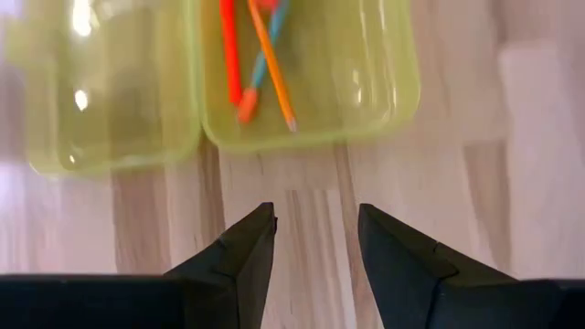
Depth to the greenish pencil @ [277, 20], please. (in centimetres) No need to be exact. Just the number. 23
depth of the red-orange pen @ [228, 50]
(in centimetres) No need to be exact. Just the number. 23
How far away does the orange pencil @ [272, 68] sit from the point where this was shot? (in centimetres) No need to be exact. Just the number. 21
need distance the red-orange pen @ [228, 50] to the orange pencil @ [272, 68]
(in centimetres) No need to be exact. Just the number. 4
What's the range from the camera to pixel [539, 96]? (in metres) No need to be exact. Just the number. 0.22
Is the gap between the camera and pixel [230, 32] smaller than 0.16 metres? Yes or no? no
